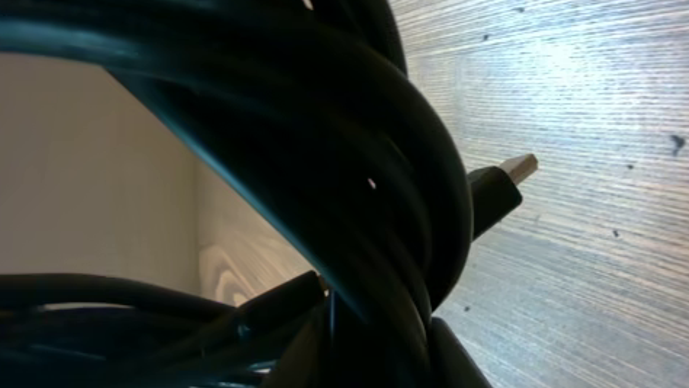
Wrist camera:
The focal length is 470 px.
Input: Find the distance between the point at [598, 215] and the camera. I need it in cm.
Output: I'd estimate 21.6 centimeters.
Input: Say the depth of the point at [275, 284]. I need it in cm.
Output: About 58.1 centimeters.
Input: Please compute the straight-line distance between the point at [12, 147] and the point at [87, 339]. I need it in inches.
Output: roughly 30.3 inches
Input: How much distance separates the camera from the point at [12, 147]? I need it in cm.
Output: It's roughly 72.8 centimeters from the lens.
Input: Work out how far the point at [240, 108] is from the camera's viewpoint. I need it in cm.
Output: Somewhere near 6.6 centimeters.
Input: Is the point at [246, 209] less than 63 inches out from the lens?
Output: yes
